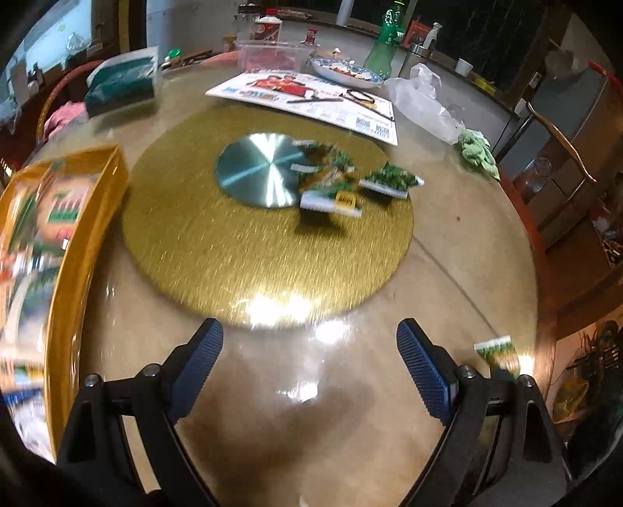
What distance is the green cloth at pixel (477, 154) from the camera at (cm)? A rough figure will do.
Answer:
Approx. 36 centimetres.
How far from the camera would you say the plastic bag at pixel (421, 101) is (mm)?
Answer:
Approx. 345 millimetres.
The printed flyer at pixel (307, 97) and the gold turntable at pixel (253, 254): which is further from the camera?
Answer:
The printed flyer.
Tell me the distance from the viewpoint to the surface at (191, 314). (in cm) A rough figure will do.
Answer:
Approx. 17 centimetres.
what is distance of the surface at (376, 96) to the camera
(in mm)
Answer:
Approx. 421 millimetres.
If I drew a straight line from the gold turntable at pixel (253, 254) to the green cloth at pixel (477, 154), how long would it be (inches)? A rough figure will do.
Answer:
Approx. 18 inches.
